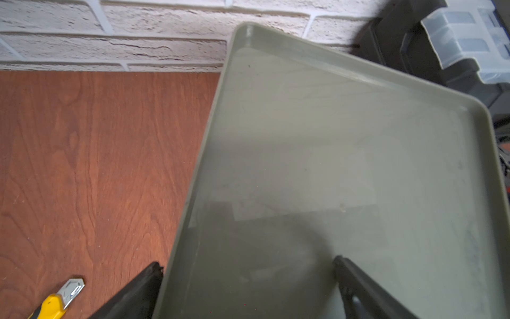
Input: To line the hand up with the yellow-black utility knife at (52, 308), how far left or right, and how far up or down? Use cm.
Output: 24.9 to the left, 16.3 down
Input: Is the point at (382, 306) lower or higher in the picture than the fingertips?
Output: lower
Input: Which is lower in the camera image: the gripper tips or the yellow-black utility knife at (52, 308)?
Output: the yellow-black utility knife at (52, 308)
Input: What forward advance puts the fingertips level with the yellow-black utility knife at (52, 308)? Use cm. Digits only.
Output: 6.1
